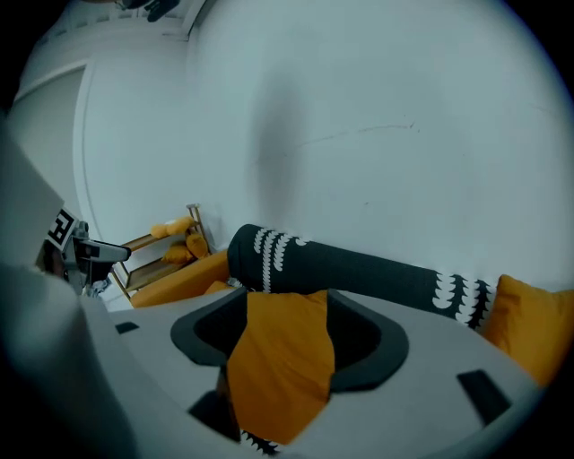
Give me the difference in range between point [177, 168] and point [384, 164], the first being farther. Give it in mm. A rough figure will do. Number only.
621
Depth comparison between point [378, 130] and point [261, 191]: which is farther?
point [261, 191]
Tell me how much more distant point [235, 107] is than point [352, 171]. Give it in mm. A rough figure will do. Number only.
180
